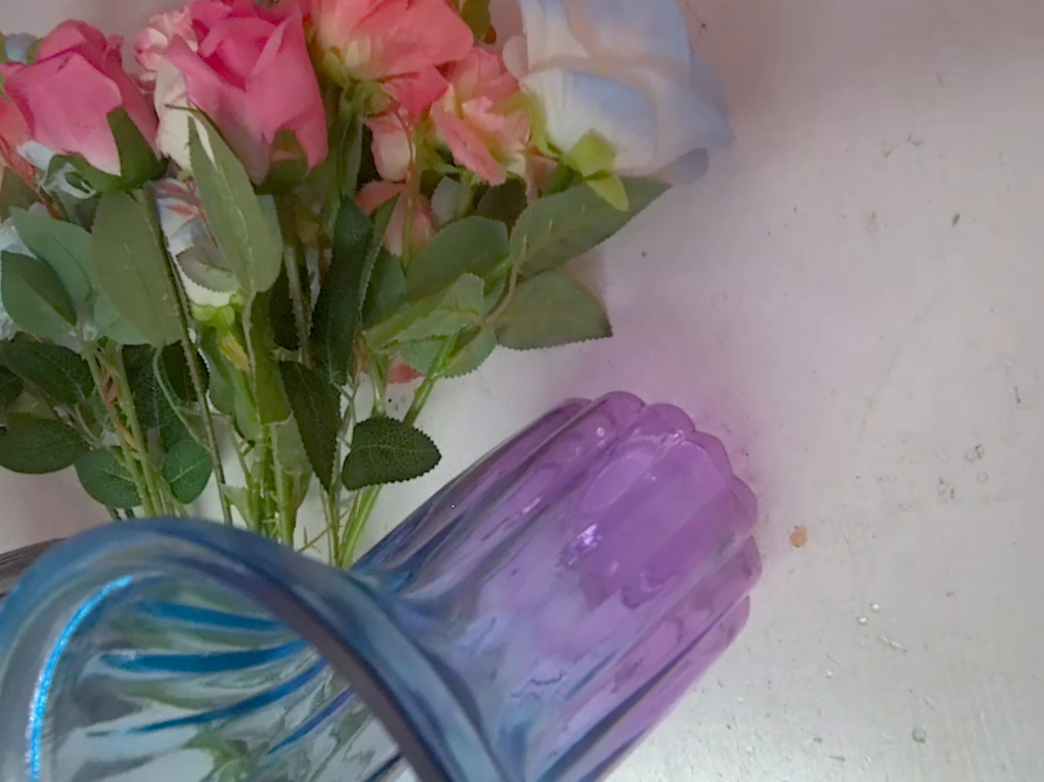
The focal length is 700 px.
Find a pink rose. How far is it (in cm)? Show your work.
Location: (76, 87)
Edge pixels: (28, 132), (129, 76)
Span in pixels = sqrt((129 - 28)^2 + (132 - 76)^2) = 115 px
Physical span: about 4.8 cm
Depth = focal length * physical span / span in pixels = 700 * 4.8 / 115 = 29.2 cm
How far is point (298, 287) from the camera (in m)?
0.274
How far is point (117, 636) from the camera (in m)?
0.104
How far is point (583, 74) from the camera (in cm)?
22.0
